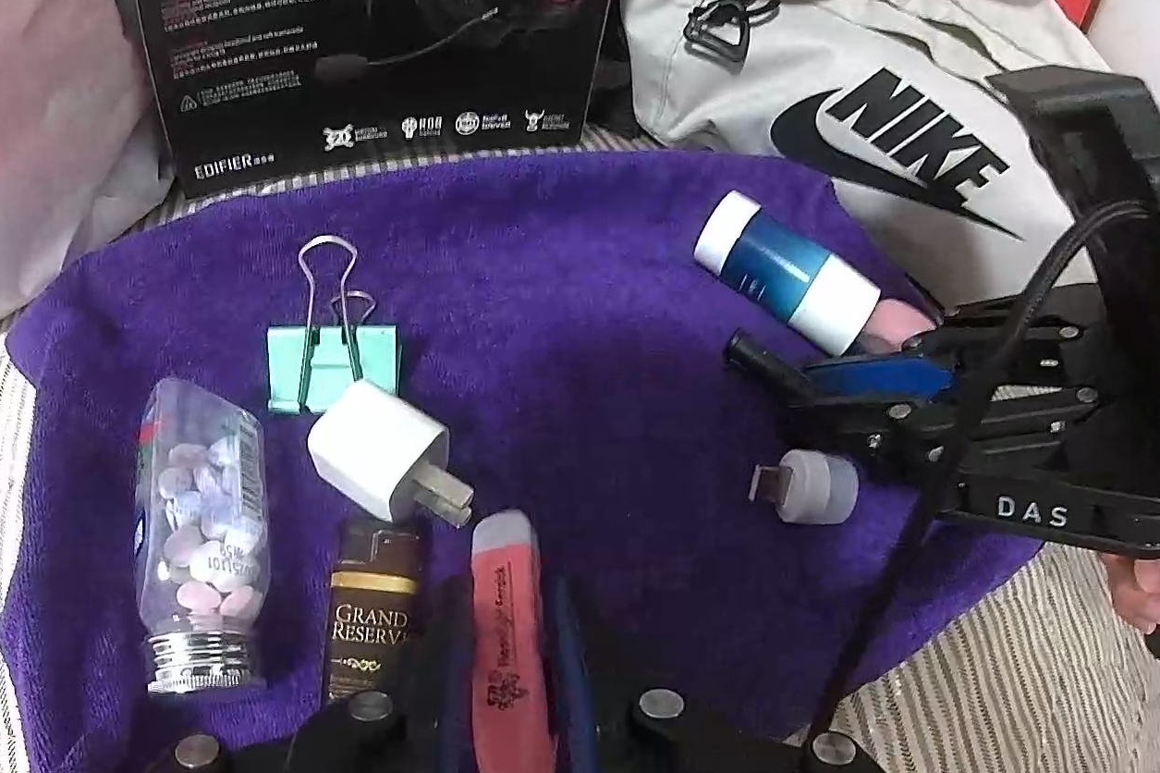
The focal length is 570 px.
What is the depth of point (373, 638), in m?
0.131
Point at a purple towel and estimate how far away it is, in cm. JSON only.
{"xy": [593, 290], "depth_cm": 21.0}
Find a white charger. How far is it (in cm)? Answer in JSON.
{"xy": [377, 447], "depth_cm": 14.0}
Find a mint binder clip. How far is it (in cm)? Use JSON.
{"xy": [330, 365], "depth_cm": 16.5}
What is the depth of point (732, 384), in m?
0.196
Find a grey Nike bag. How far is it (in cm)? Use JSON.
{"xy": [891, 88], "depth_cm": 18.3}
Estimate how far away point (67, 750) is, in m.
0.087
